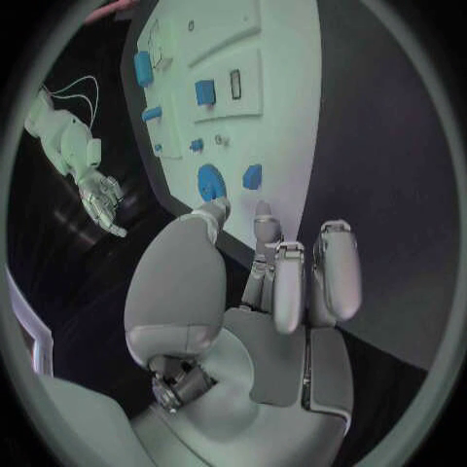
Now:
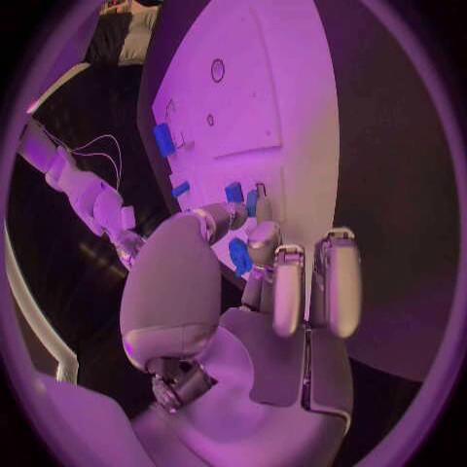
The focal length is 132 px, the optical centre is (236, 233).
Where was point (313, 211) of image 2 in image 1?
[295, 95]
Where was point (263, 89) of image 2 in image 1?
out of view
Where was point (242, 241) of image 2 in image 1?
[212, 163]
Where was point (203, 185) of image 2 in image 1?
[176, 104]
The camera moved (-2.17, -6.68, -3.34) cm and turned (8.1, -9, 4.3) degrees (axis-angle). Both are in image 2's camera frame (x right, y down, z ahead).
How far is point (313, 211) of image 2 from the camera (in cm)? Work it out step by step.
In image 1: (295, 95)
Lens distortion: too large to triangulate
Depth by eye ≈ 11.8 cm
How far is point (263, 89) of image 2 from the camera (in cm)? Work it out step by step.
In image 1: out of view, so can't triangulate
Depth by eye ≈ 8.7 cm
